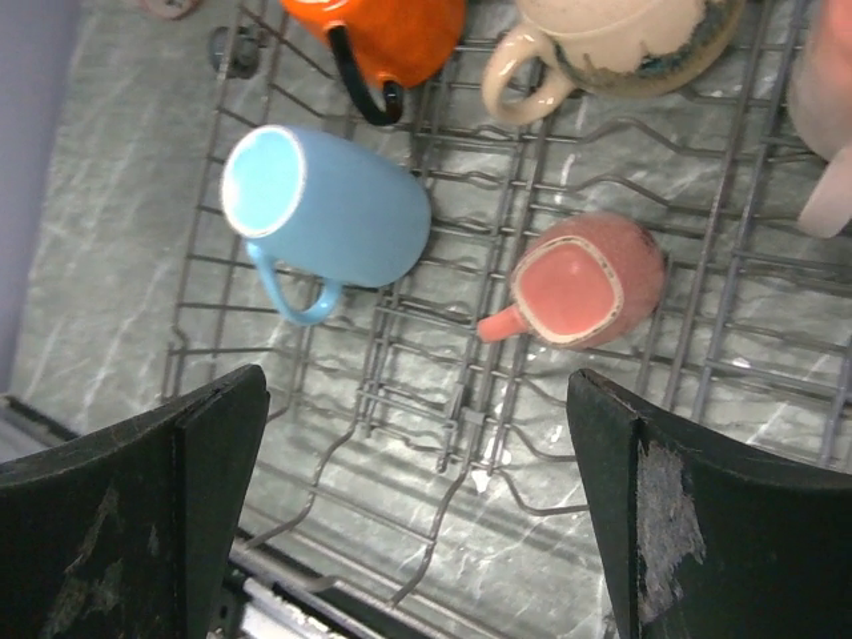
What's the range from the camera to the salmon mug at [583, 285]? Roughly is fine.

0.21 m

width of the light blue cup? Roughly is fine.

0.10 m

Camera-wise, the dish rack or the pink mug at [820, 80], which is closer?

the pink mug

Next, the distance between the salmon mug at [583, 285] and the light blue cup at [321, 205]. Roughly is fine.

0.13 m

